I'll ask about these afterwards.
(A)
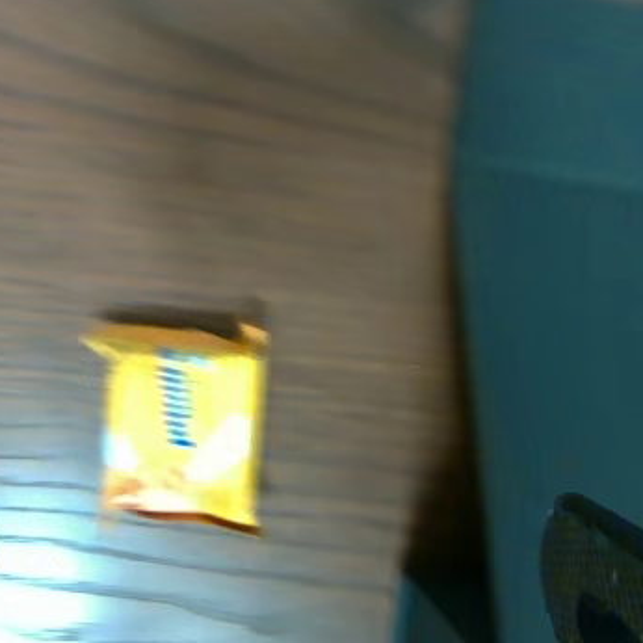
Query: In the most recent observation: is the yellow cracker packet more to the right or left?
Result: left
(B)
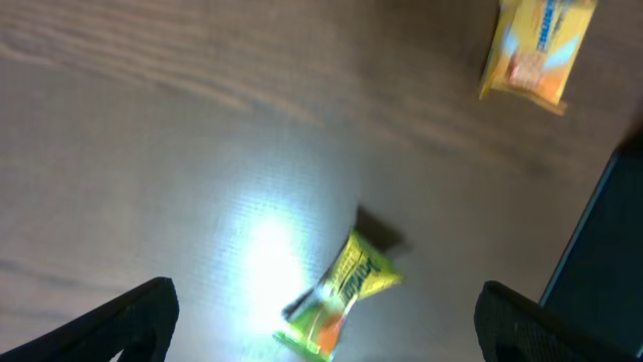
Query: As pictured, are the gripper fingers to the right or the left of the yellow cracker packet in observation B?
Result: left
